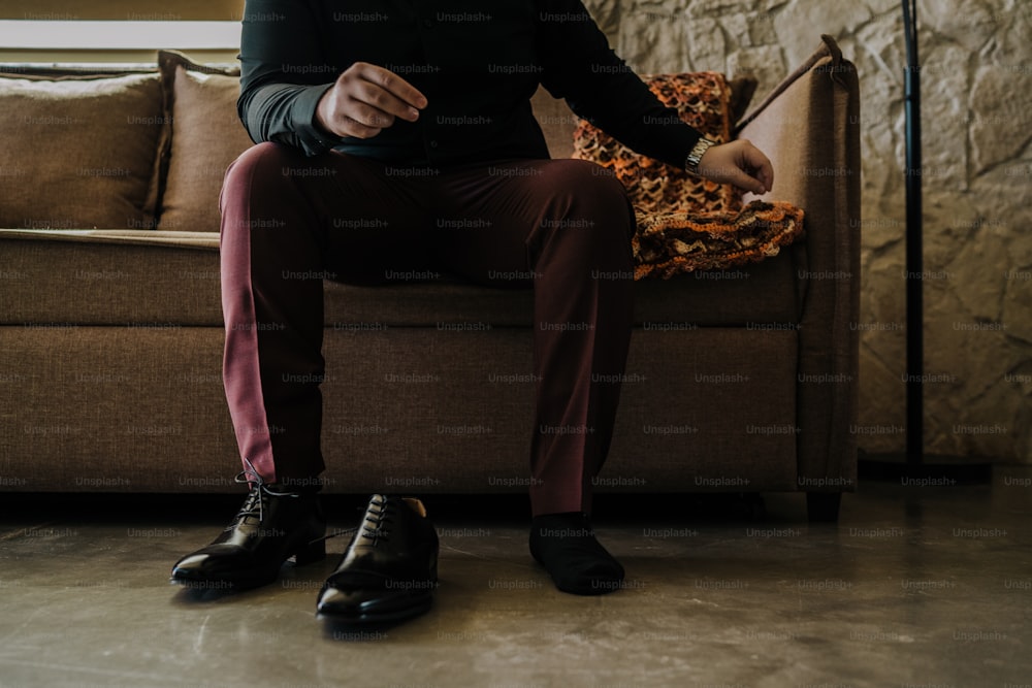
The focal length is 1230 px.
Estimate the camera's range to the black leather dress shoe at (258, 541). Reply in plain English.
Its depth is about 4.8 feet.
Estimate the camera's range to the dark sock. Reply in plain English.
Its depth is about 4.8 feet.
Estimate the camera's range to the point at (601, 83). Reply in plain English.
Its depth is about 6.2 feet.
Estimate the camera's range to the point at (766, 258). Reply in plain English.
Its depth is about 6.1 feet.
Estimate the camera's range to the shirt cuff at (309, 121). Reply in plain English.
Its depth is about 4.8 feet.
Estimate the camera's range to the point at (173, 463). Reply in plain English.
Its depth is about 6.0 feet.
